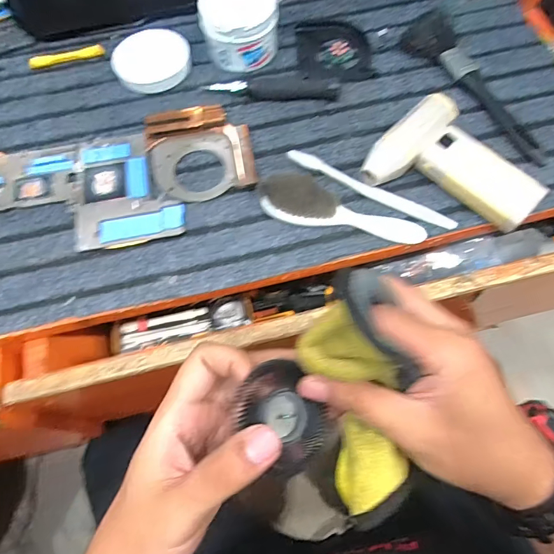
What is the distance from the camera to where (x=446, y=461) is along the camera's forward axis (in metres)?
0.21

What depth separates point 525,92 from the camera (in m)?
0.43

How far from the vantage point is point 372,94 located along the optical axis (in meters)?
0.43

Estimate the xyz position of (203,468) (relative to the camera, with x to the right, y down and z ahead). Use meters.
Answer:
(-0.034, 0.088, 0.188)

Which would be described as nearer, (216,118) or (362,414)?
(362,414)

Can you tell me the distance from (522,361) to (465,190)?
1.10 meters

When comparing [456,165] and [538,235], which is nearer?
[456,165]

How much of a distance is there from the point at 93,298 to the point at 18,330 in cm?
6.6

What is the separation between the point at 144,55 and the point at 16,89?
5.66 inches

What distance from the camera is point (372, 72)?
44.4cm

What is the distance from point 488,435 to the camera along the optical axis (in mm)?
203

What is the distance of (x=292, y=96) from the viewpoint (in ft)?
1.43

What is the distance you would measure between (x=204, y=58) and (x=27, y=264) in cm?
28.8

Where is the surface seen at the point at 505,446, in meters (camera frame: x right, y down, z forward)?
(0.115, 0.085, 0.205)

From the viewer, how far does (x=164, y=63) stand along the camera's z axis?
17.38 inches

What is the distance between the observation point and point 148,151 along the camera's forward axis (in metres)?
0.40

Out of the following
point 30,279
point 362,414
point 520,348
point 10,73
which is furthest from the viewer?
point 520,348

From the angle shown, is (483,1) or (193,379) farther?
(483,1)

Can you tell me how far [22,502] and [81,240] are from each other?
0.97m

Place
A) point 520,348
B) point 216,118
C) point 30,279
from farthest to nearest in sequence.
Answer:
point 520,348, point 216,118, point 30,279

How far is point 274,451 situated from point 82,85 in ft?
1.46

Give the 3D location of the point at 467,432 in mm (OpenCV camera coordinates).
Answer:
(95, 78, 203)

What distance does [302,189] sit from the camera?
354mm
